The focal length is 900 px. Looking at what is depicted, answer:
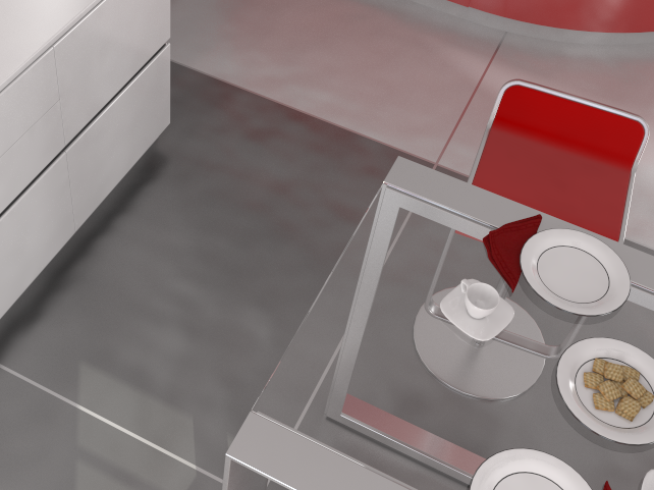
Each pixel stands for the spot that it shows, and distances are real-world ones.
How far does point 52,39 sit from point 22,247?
0.65 meters

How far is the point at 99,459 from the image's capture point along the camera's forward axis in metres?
2.50

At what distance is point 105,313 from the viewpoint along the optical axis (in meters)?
2.81

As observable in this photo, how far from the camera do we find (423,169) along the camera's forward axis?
196 centimetres

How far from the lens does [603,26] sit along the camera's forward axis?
12.8ft

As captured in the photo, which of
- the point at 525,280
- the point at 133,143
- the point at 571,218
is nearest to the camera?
the point at 525,280

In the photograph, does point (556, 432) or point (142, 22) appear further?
point (142, 22)

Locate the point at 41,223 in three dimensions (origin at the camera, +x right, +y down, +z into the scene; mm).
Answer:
(-849, -62, 2630)

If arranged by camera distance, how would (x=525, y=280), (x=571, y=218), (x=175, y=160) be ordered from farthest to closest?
(x=175, y=160) → (x=571, y=218) → (x=525, y=280)

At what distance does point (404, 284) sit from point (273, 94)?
1.96 metres

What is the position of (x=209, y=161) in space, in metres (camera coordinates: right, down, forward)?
(-0.43, -0.31, 3.28)

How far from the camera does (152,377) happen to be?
2.69 metres

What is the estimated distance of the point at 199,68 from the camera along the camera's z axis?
11.8 feet

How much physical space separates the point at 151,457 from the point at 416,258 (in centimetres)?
114

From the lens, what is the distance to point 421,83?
372cm

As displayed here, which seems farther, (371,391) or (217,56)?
(217,56)

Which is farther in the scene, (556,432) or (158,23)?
(158,23)

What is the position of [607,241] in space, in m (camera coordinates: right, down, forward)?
(0.57, -0.01, 1.90)

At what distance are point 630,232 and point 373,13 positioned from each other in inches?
57.7

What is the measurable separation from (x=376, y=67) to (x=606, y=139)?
149cm

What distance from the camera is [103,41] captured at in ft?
8.31

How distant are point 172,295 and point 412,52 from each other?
162cm

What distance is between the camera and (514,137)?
2.46 metres
